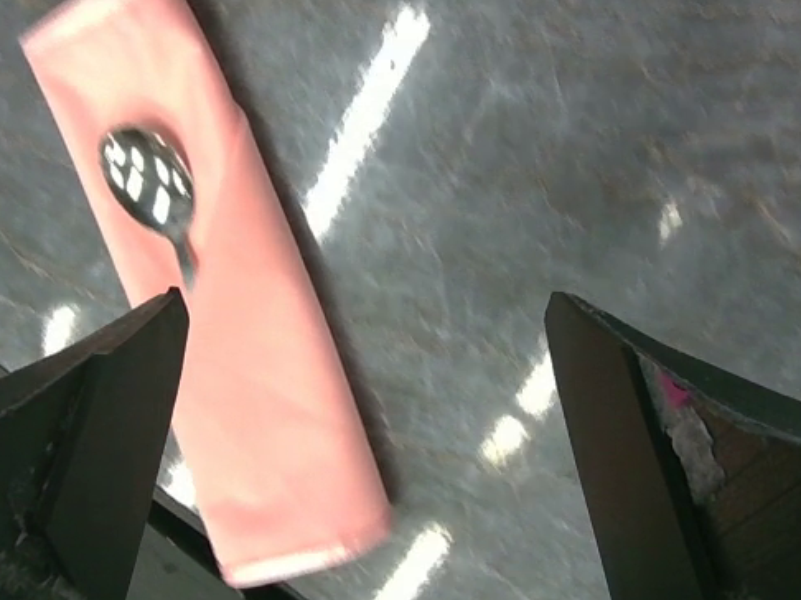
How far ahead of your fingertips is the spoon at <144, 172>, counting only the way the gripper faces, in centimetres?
Around 9.9 centimetres.

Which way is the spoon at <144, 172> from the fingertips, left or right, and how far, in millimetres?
Left: 88 millimetres.

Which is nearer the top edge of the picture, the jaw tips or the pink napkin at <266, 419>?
The jaw tips.

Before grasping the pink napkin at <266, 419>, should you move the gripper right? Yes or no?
No.

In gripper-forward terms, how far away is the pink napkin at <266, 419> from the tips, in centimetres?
Around 2.7 centimetres.

